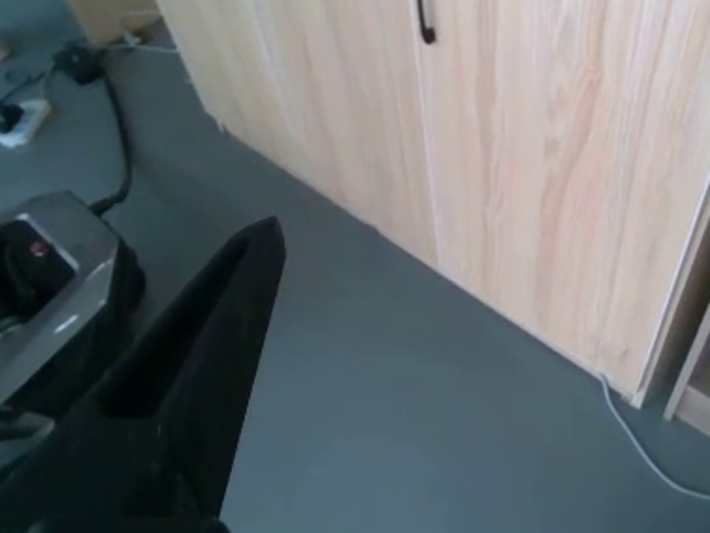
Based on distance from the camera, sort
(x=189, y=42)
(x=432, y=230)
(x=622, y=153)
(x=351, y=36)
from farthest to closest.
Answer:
(x=189, y=42) > (x=432, y=230) > (x=351, y=36) > (x=622, y=153)

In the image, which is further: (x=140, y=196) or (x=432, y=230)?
(x=140, y=196)

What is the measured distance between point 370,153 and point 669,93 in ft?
1.79

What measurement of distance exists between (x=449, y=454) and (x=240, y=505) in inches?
12.76

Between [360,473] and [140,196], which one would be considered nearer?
[360,473]

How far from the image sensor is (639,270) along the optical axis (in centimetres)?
72.0

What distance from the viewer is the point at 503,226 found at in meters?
0.87

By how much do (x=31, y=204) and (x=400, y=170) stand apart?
0.64 m

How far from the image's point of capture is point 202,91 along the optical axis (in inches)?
53.67

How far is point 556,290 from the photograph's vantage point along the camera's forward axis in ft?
2.87

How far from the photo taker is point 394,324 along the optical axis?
1.09 meters

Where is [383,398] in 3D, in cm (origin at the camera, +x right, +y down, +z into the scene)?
(5.3, 21.5, 102.7)

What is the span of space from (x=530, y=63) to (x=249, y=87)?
66.3 cm

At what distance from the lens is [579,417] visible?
943mm

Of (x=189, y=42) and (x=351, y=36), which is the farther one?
(x=189, y=42)

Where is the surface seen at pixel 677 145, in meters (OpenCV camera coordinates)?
(0.320, -0.120, 0.572)

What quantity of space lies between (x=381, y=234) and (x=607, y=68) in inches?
25.49

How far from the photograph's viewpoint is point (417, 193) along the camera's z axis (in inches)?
38.95

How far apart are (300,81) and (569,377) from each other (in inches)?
25.79

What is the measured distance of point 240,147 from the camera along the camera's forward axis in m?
1.42

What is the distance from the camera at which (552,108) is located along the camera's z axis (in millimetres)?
664

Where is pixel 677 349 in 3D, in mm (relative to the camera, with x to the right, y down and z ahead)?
(463, 119, 833)

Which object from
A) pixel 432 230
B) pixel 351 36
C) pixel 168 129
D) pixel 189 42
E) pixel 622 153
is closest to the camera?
pixel 622 153
